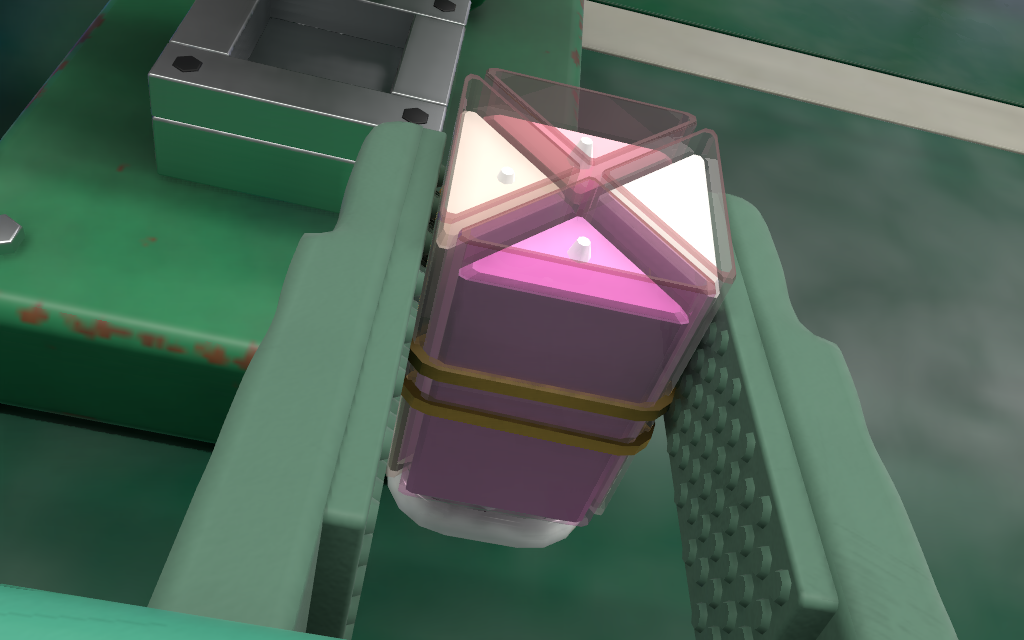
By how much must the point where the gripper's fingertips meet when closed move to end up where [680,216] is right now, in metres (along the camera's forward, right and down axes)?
(-0.032, 0.014, 0.009)

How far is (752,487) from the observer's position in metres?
0.088

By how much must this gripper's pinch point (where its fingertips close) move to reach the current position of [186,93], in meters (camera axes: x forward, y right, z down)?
(0.066, -0.082, -0.031)

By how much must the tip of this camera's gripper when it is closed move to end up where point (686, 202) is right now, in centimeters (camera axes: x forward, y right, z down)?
(-3.0, 1.5, 0.7)

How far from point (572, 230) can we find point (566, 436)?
28 millimetres

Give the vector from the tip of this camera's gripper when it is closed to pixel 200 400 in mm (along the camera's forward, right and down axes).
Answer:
(66, -78, 40)

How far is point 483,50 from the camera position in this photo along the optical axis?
0.300 m

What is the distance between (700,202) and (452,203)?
0.032m

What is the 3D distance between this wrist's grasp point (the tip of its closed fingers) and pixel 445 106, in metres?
0.088

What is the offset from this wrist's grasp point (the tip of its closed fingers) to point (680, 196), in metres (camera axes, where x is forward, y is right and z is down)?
(-0.029, 0.015, 0.006)

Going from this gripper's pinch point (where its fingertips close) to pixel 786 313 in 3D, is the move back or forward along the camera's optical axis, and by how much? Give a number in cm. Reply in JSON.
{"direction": "back", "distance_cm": 3.7}

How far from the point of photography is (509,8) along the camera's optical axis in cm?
32.2

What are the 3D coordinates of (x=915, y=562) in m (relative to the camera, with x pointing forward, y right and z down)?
(0.080, 0.035, 0.021)

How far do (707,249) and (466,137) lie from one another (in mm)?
33

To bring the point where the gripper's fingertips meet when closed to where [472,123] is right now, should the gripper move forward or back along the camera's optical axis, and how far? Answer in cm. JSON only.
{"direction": "back", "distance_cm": 2.7}

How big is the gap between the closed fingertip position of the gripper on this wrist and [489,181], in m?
0.035

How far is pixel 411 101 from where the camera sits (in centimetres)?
22.2

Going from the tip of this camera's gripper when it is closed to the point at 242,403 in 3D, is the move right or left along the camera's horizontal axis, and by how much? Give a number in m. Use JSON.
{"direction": "left", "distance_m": 0.029}

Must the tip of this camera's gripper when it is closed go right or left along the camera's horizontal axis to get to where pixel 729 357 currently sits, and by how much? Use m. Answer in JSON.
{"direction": "right", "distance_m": 0.018}

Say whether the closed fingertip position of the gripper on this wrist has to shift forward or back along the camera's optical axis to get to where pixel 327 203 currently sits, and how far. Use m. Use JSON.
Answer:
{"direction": "forward", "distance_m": 0.087}
